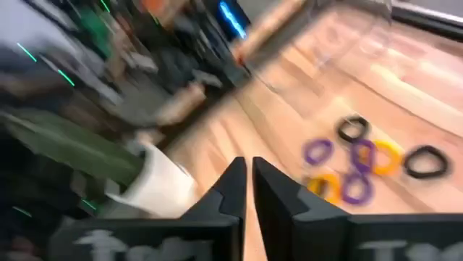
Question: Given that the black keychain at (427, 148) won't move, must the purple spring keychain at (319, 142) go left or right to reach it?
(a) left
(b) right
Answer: (b)

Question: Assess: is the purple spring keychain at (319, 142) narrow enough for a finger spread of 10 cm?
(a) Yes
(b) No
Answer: (a)

